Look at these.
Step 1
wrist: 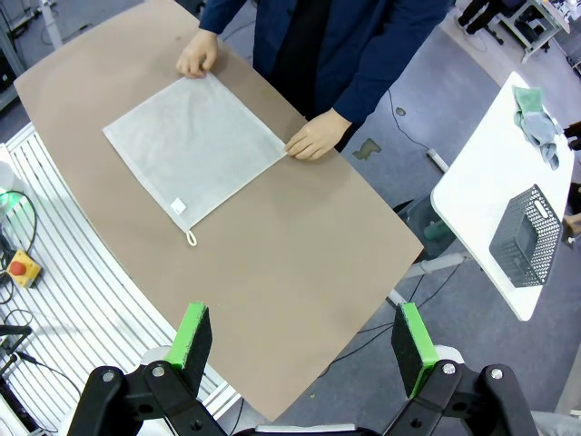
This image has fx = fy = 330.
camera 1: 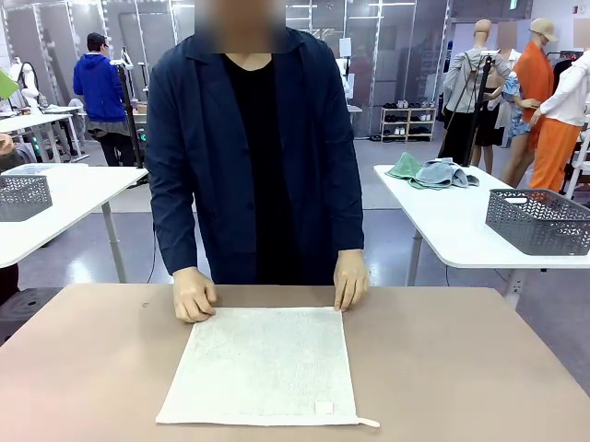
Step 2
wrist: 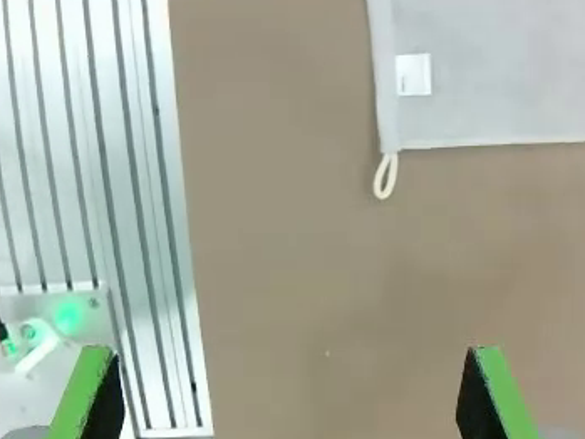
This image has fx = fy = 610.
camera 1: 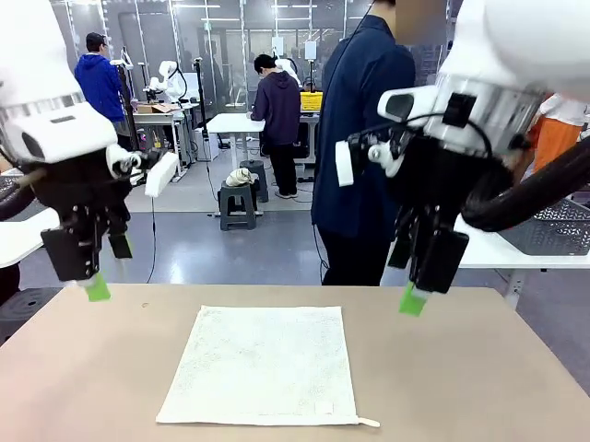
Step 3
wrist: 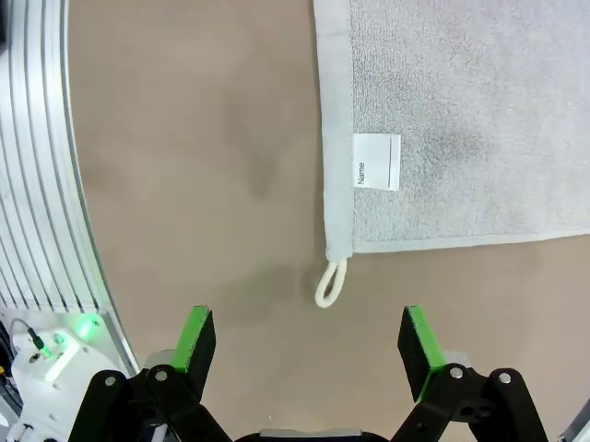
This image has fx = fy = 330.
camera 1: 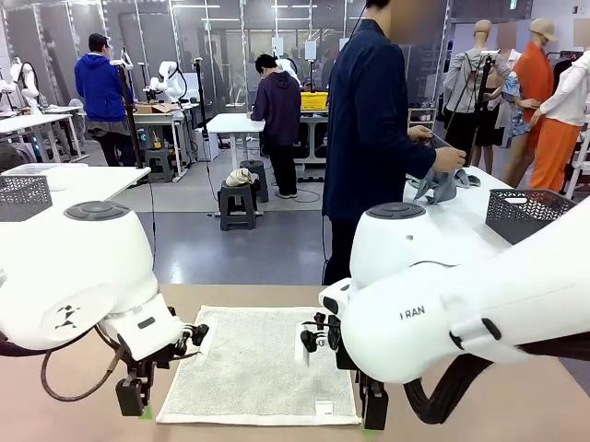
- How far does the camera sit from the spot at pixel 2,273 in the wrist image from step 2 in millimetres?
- Roughly 620mm from the viewpoint.
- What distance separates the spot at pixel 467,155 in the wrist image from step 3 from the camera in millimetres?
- 181mm from the camera.
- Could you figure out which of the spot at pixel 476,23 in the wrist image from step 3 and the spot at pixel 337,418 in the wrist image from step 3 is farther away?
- The spot at pixel 337,418 in the wrist image from step 3 is the farther one.
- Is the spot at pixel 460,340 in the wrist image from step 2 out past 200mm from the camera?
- yes
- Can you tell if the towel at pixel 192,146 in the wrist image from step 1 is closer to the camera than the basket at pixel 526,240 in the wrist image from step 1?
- yes
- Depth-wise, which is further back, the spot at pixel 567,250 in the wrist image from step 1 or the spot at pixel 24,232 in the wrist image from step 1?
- Probably the spot at pixel 567,250 in the wrist image from step 1.
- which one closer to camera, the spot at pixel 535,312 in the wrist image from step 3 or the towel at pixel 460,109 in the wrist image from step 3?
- The towel at pixel 460,109 in the wrist image from step 3 is nearer.
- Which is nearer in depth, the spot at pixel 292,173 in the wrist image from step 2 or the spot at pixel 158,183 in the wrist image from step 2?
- The spot at pixel 292,173 in the wrist image from step 2 sits closer.
